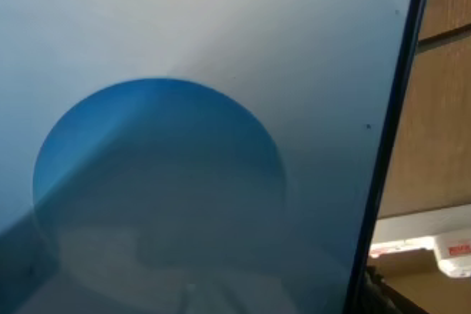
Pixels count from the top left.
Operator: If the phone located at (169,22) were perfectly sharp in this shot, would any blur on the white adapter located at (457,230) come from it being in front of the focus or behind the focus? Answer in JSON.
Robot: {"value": "behind the focus"}
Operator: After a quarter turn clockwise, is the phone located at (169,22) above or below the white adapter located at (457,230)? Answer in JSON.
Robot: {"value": "above"}
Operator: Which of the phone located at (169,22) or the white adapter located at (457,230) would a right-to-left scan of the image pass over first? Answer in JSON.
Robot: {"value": "the white adapter"}
